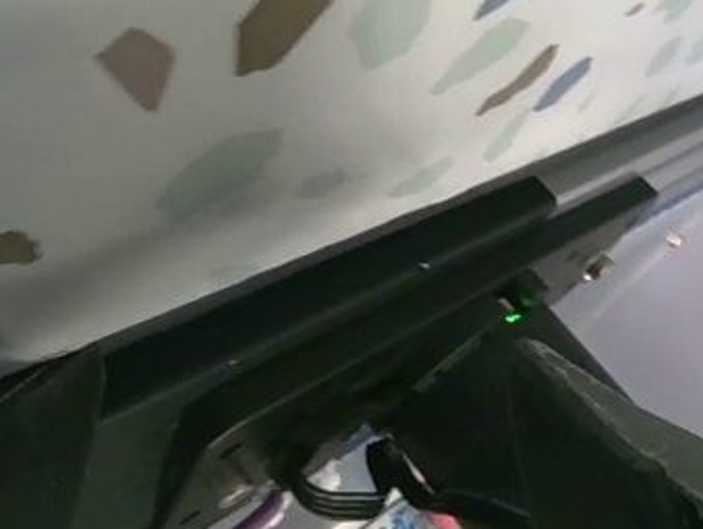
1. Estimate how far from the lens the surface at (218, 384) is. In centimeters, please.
The surface at (218, 384) sits about 17 cm away.
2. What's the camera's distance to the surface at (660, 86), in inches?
Maybe 9 in.
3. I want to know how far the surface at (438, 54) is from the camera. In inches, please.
The camera is 5 in from the surface at (438, 54).
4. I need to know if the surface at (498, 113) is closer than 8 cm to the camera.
nope
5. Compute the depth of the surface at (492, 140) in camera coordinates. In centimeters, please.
It's about 17 cm away.
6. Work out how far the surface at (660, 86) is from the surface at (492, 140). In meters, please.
Around 0.08 m, point to point.
